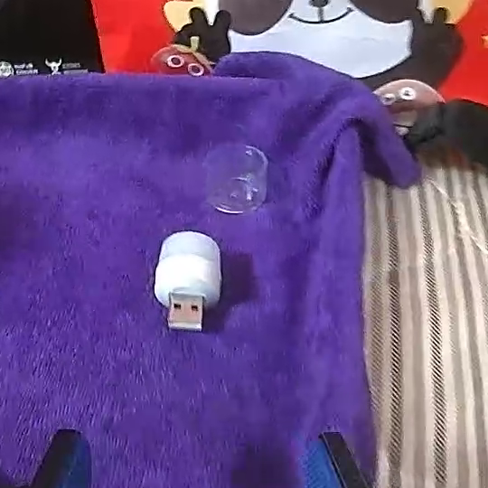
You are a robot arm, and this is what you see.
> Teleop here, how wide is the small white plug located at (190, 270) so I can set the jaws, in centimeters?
2.3 centimeters
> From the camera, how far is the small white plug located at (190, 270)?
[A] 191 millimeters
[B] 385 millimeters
A
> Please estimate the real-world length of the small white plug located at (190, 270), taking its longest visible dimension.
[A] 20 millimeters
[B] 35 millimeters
B
